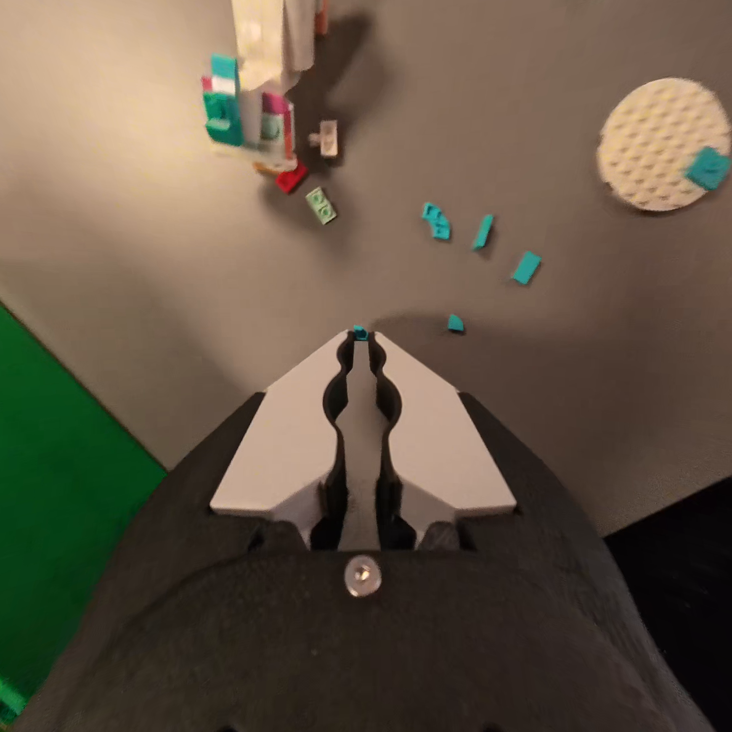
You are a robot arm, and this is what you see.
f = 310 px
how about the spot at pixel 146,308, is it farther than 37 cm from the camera no
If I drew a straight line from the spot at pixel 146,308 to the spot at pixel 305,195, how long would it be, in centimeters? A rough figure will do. 11 cm
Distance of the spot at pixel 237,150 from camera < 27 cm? yes
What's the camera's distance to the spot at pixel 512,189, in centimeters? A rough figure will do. 16 cm
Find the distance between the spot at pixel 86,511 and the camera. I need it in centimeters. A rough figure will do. 12 cm
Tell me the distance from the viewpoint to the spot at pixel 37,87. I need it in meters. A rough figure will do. 0.16 m
